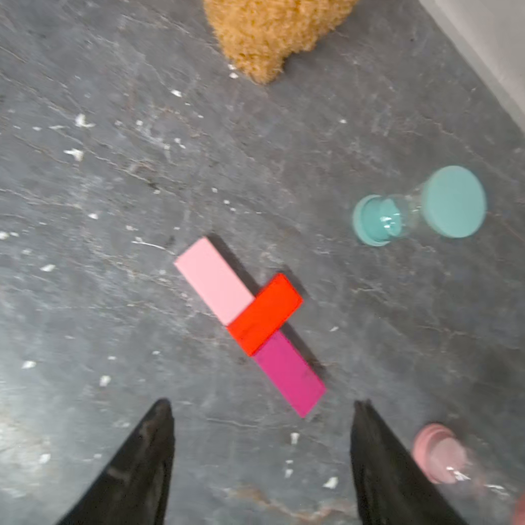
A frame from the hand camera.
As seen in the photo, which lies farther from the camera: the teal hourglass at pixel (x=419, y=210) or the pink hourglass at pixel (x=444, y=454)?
The pink hourglass, by depth.
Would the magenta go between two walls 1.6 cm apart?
no
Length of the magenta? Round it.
My estimate is 6 cm.
